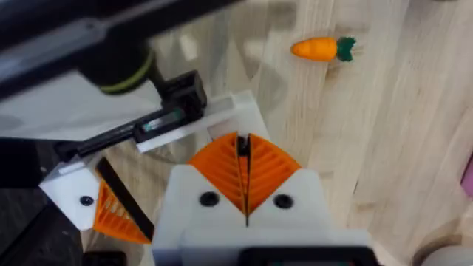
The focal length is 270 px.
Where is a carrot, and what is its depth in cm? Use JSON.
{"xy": [319, 49], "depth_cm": 33.3}
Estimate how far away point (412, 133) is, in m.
0.420
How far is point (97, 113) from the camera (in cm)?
13.9
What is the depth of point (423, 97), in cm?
39.9
